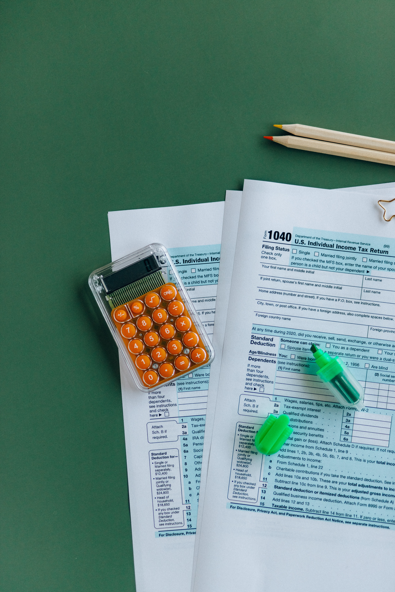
Input: Depth reading at the calculator at (151, 317)? A rough figure will do. Say it as you would aloud.
Output: three hundred fifty-one millimetres
Input: Give an estimate of the distance between the spot at pixel (0, 116) and the green highlighter at (339, 379). A rough figure will do. Say it as you would aloud.
Output: two hundred eighty-eight millimetres
Input: How much is the distance from the calculator at (151, 317) to the spot at pixel (229, 359)? A rough figure will do. Say it as you would aloud.
Output: fifty-nine millimetres
